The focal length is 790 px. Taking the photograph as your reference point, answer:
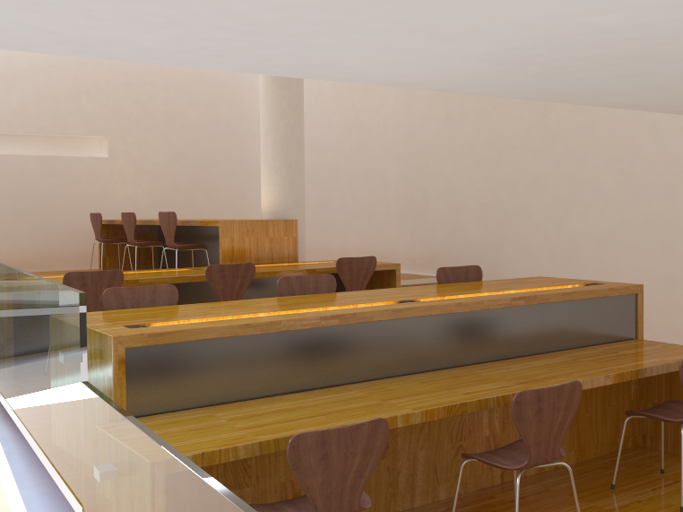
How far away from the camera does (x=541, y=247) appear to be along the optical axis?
23.3ft

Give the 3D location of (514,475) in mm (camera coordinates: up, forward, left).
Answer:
(-935, 3459, -737)

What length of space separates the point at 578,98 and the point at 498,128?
20.5ft

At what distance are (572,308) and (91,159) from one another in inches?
273

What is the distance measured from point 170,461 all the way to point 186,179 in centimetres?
865

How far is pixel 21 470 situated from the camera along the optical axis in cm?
400

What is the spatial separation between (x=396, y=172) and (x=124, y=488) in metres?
6.65

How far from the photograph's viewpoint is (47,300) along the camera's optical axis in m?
3.29

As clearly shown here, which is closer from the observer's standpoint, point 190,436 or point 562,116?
point 190,436

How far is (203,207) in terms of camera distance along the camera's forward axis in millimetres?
10502

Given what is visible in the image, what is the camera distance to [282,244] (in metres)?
6.98

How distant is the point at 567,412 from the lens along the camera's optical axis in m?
3.14

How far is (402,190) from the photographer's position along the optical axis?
340 inches

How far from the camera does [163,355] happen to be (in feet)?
9.85

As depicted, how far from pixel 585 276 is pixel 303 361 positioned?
13.3ft

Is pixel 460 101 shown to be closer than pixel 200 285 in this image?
No

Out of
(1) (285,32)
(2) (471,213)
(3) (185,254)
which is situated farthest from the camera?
(3) (185,254)

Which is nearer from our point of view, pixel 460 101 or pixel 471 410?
pixel 471 410

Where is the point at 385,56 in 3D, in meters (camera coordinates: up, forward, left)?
(0.24, 0.96, -0.05)

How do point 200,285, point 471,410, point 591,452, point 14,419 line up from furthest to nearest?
point 200,285, point 591,452, point 14,419, point 471,410

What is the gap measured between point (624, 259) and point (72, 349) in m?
4.81

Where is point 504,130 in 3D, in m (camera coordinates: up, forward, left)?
(1.16, 7.41, -1.50)

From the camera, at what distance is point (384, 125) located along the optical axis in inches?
347
